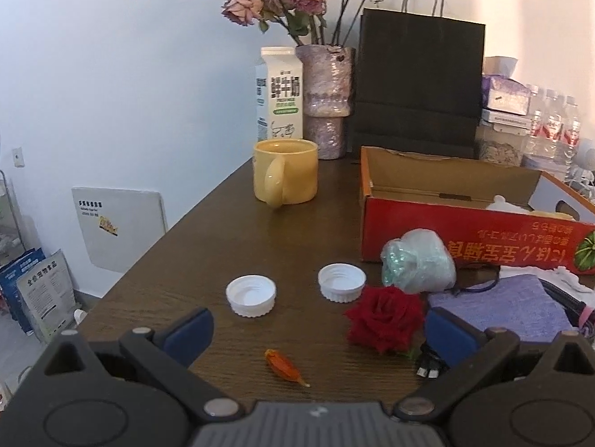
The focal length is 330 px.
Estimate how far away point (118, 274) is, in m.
1.117
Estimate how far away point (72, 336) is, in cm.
7.4
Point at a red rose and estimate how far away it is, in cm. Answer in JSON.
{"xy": [385, 316], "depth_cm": 23.0}
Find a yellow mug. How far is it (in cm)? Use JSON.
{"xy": [284, 164], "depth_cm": 43.2}
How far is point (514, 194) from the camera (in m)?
0.514
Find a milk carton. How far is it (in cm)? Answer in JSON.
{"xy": [279, 69], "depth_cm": 56.9}
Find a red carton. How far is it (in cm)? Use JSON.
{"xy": [408, 191], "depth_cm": 53.3}
